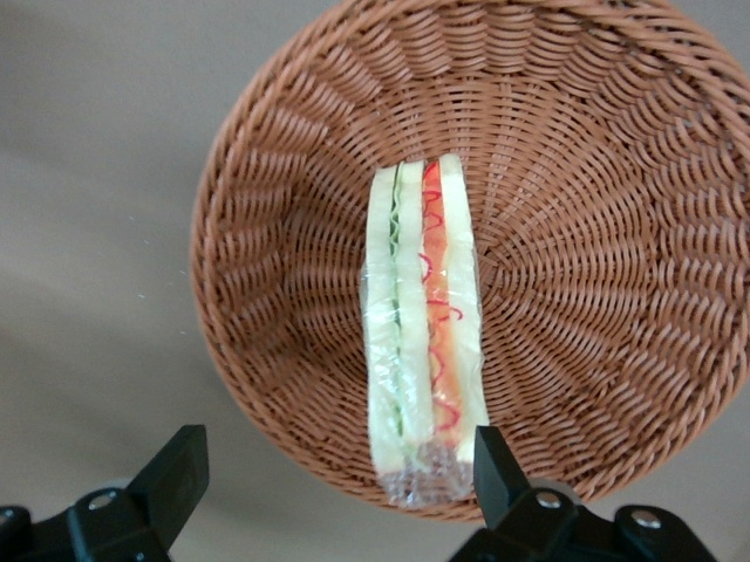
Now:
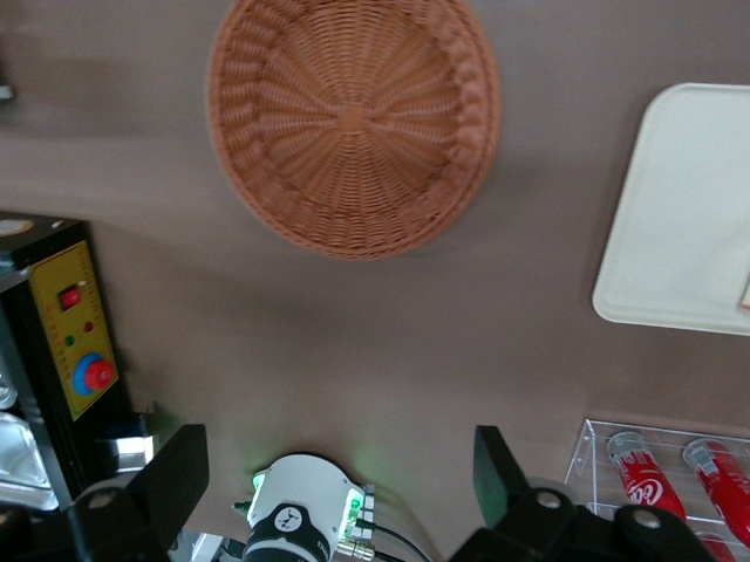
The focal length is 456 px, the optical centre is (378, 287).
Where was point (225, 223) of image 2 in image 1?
[161, 353]
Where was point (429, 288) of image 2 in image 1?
hidden
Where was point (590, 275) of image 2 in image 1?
out of view
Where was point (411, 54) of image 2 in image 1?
[601, 208]
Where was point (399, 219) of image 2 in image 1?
hidden
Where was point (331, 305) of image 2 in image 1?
[299, 522]
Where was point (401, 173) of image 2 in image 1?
[502, 380]
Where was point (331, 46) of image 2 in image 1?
[468, 145]
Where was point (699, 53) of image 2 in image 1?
out of view
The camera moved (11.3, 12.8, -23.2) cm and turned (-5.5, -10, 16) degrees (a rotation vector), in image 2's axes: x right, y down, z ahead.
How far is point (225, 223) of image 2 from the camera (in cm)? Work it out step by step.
Same point in image 1: (161, 353)
Lens distortion: small
Corrected for the turn = (161, 353) rotated by (5.5, 10, -16) degrees = (272, 349)
Disparity in y = 349 - 223 = 126 px
Pixels from centre = 349 - 287 = 62 px
Depth = (focal length × move down - pixels from centre × move ahead) / disparity = (456 × 12.8 - 62 × (-23.2)) / 126 = (5836.8 - (-1438.4)) / 126 = 7275.2 / 126 = 57.7 cm
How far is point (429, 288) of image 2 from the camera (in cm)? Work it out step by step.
Same point in image 1: hidden, so can't triangulate
Depth by eye ≈ 57.4 cm
